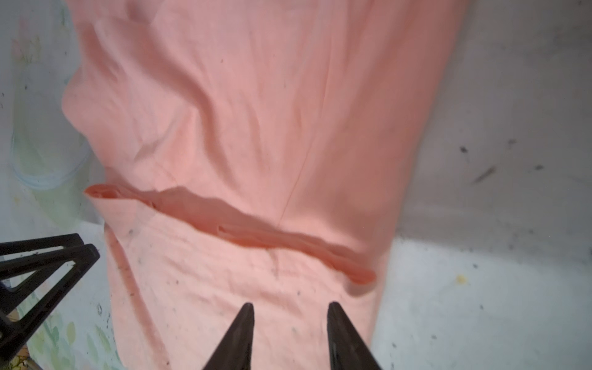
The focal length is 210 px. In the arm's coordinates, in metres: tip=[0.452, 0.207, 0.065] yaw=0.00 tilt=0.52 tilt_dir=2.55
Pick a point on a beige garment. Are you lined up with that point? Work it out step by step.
Beige garment: at (249, 113)
Where the gripper would land: (315, 269)
Error right in the image ≈ -0.045 m
Error up in the image ≈ 0.090 m
Image right, in the arm's axes = (cos(yaw), sin(yaw)) = (cos(0.00), sin(0.00)) = (1.000, 0.000)
Image up, in the arm's axes = (-sin(yaw), cos(yaw)) = (0.000, 1.000)
Move = error right · image right + error up · image up = -0.045 · (1.000, 0.000) + 0.090 · (0.000, 1.000) = (-0.045, 0.090) m
New position = tip + move = (0.452, 0.207) + (-0.045, 0.090) = (0.407, 0.297) m
Distance to move = √((-0.045)² + 0.090²) = 0.101 m
Lined up (within 0.02 m)? 0.101 ≥ 0.02, so no
